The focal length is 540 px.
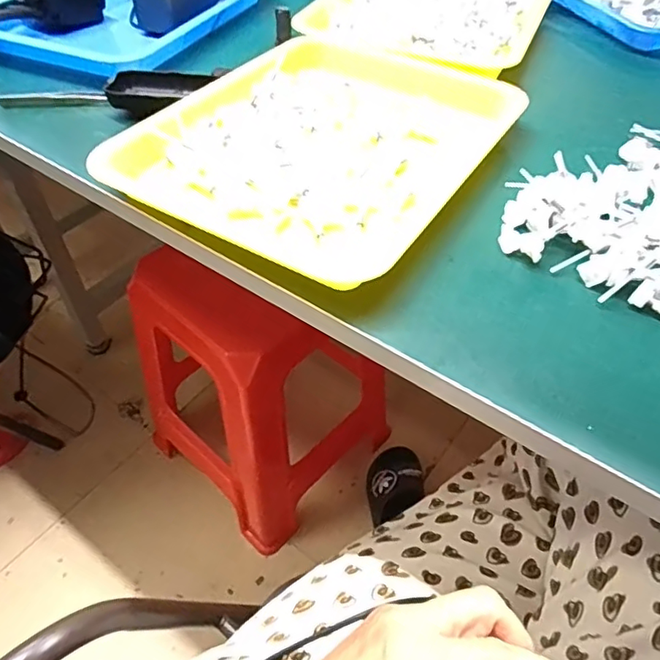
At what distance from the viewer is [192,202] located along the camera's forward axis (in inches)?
16.89

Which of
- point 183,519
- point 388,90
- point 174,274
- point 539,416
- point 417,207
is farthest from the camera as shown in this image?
point 183,519

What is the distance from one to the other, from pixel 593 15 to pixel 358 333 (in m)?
0.618

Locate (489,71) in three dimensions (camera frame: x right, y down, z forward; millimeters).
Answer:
(173, -280, 588)

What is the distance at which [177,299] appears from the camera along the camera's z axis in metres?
0.742

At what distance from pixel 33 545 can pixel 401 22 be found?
1031 millimetres

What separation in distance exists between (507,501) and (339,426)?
0.457m

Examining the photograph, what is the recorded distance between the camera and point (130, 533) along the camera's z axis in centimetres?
100.1

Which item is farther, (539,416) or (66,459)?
(66,459)

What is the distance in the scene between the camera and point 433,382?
0.332 meters

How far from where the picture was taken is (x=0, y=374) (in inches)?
37.57

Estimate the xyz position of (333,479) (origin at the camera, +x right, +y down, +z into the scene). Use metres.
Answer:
(0.006, 0.288, 1.046)

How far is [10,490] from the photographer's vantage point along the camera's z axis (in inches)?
41.20

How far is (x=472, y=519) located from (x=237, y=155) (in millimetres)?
381

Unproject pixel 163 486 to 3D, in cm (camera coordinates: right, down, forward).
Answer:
(-32.2, 30.2, 104.6)

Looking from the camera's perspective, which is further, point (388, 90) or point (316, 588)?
point (388, 90)

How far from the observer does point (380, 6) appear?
0.656m

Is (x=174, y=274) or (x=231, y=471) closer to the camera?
(x=174, y=274)

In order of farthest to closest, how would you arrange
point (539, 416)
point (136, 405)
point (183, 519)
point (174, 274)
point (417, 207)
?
1. point (136, 405)
2. point (183, 519)
3. point (174, 274)
4. point (417, 207)
5. point (539, 416)

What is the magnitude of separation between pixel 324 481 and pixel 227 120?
73.6 cm

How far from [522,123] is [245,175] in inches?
10.78

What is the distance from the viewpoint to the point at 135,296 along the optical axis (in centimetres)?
79.1

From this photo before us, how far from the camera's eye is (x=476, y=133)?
491 mm
